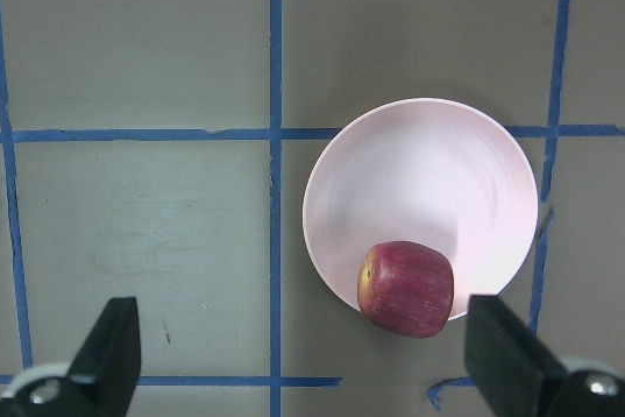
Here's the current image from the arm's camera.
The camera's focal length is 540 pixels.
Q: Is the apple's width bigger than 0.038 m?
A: Yes.
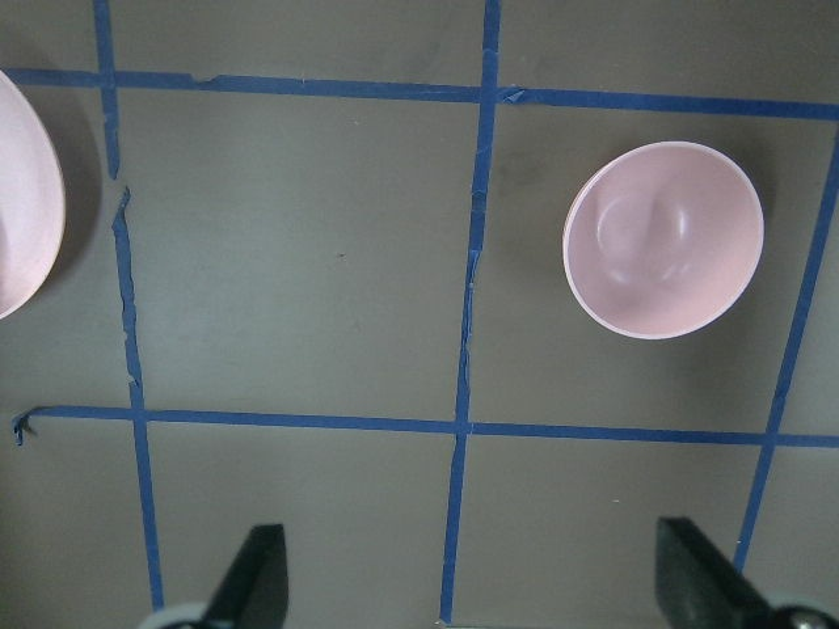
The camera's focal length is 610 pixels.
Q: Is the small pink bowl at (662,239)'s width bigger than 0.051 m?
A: Yes.
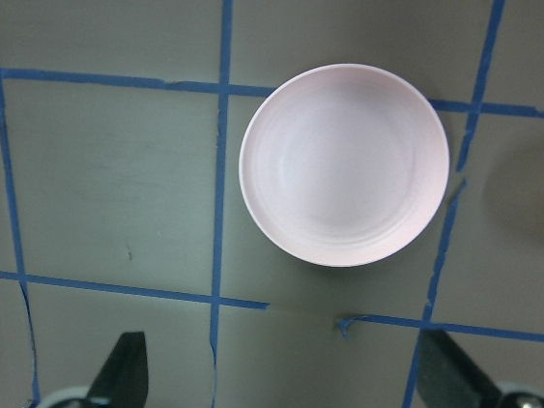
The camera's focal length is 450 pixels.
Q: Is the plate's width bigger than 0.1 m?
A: Yes.
